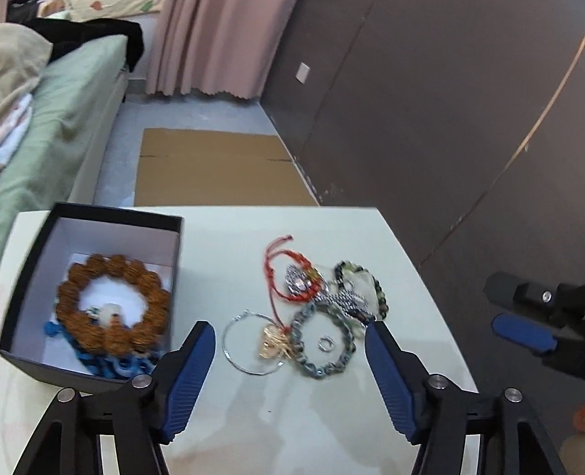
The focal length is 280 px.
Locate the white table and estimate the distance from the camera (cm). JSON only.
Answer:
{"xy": [287, 436], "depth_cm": 15.6}

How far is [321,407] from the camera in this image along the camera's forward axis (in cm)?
17.8

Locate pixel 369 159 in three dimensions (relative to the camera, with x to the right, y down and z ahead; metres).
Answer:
(0.243, -0.249, 0.846)

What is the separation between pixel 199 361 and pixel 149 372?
0.282 ft

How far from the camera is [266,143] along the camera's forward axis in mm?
1303

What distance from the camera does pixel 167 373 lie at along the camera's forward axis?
0.240 feet

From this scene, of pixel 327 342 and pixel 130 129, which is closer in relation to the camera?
pixel 327 342

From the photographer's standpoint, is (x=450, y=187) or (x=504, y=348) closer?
(x=504, y=348)

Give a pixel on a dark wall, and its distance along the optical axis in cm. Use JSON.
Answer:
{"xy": [445, 117], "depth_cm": 58.6}

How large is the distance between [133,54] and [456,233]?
1.354 metres

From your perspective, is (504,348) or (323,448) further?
(504,348)

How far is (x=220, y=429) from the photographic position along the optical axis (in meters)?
0.145

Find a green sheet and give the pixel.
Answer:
(58, 127)

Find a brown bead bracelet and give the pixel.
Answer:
[113,305]

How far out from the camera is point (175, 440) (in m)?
0.130

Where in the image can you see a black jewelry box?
(37, 264)

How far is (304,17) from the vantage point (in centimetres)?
111.4

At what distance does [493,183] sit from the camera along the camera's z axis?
493mm

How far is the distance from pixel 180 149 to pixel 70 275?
1.021 metres

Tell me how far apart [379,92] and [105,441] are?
97.3 cm

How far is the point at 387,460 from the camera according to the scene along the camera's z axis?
0.157 meters

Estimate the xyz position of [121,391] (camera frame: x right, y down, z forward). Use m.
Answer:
(-0.050, 0.045, 0.061)

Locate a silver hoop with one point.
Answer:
(248, 348)
